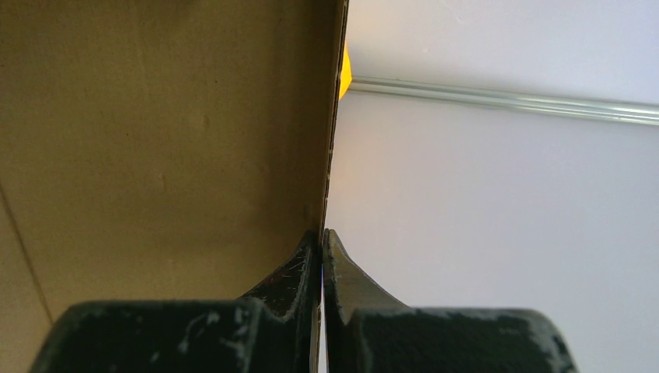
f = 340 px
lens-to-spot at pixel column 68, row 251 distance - 143 mm
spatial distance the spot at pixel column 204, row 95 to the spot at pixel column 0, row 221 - 99 mm
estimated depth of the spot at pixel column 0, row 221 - 135 mm
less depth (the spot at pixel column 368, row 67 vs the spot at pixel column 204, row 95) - the spot at pixel column 204, row 95
